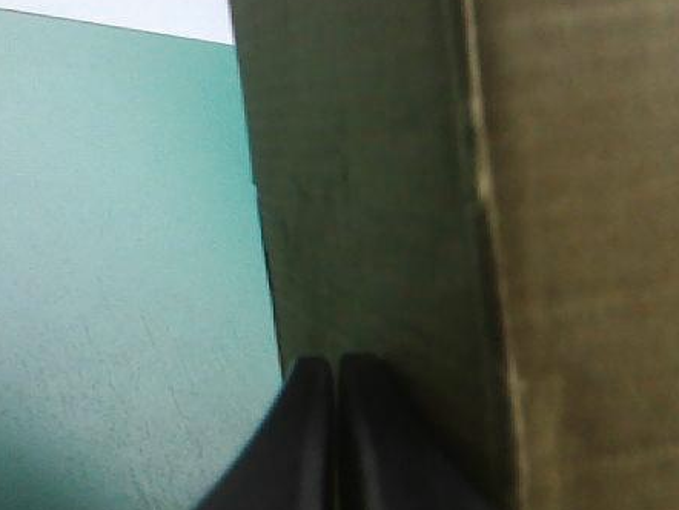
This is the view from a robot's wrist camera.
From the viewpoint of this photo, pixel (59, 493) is 42.2 centimetres away.
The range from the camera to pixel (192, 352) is 54.4 centimetres.
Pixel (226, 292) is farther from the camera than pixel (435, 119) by 51.7 centimetres.
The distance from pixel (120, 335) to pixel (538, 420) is 45.0 centimetres.
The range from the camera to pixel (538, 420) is 8.9 centimetres.
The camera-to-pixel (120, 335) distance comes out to 50.5 centimetres.
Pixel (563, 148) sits 8.3 centimetres from the camera.
